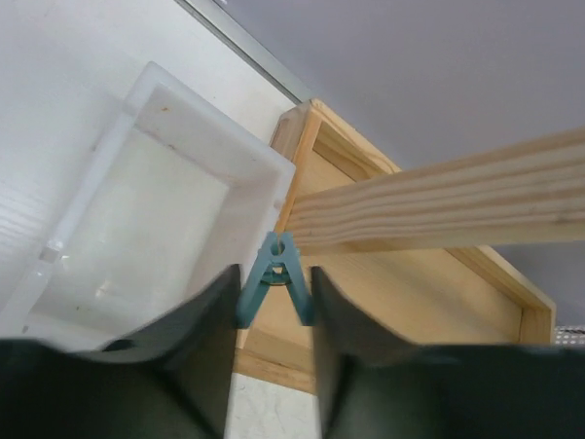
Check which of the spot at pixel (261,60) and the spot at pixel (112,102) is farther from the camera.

the spot at pixel (261,60)

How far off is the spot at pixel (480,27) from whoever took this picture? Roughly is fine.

298 millimeters

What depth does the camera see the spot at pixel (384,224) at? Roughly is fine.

221 millimeters

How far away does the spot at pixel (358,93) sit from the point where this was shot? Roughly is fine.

403 millimeters

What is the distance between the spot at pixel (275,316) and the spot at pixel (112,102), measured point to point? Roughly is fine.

220 millimeters

